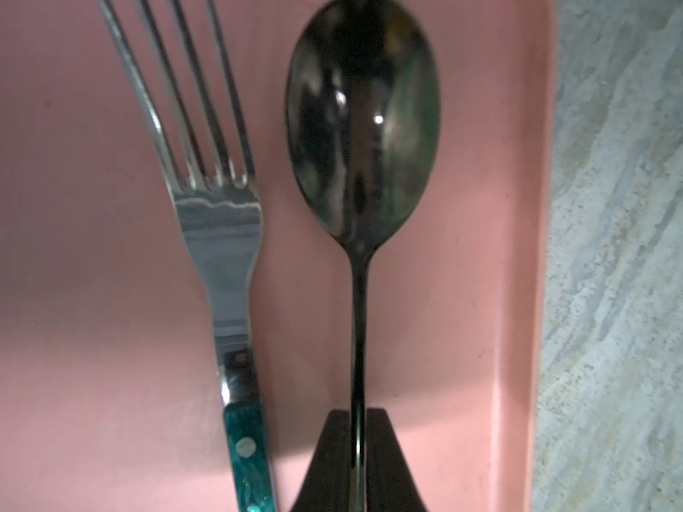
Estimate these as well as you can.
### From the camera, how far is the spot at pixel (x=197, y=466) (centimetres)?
10.1 centimetres

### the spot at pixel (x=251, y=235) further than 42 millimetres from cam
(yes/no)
yes

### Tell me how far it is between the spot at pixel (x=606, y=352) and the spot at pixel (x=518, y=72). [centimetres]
11.9 centimetres

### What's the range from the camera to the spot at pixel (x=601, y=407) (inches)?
4.9 inches

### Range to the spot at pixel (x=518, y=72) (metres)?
0.096 metres

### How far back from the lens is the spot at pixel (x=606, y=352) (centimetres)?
12.2 centimetres

